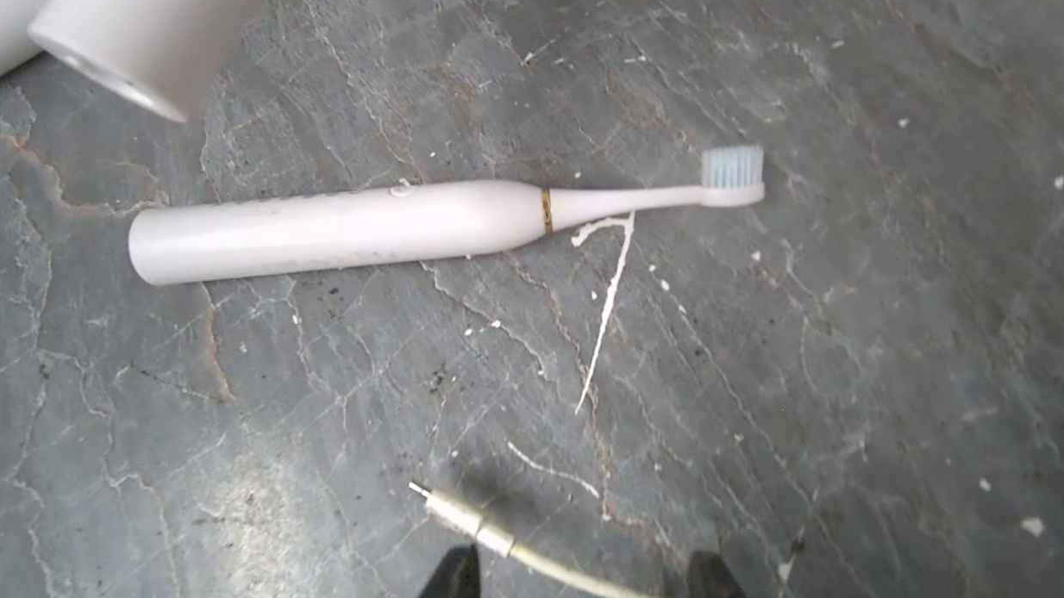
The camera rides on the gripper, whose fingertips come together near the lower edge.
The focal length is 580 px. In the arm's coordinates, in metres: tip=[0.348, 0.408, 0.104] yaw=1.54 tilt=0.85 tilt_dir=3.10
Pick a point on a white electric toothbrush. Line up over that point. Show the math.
White electric toothbrush: at (404, 222)
Spot straight below the gripper: (586, 541)
Offset right in the picture ≈ -0.060 m
Offset up in the picture ≈ 0.088 m
Picture right, in the arm's axes = (cos(yaw), sin(yaw)) = (cos(1.54), sin(1.54)) = (0.031, 1.000)
Picture up, in the arm's axes = (-sin(yaw), cos(yaw)) = (-1.000, 0.031)
Move = offset right * picture right + offset up * picture up = -0.060 * (0.031, 1.000) + 0.088 * (-1.000, 0.031) = (-0.090, -0.057) m
Goal = tip + move = (0.348, 0.408) + (-0.090, -0.057) = (0.258, 0.351) m
Distance to move = sqrt((-0.090)^2 + (-0.057)^2) = 0.107 m
Lined up to begin with (within 0.02 m)? 0.107 >= 0.02, so no
